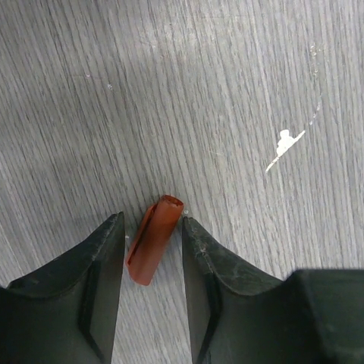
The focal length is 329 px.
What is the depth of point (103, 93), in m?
0.13
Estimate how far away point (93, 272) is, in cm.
8.3
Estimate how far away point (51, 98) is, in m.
0.13
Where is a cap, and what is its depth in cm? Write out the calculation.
Location: (152, 243)
Endpoints: (137, 231), (166, 245)
Size in pixels = sqrt((166 - 137)**2 + (245 - 231)**2) = 32 px
Real size ~ 1.5 cm
Depth = focal length * real size / size in pixels = 329 * 1.5 / 32 = 15.4 cm
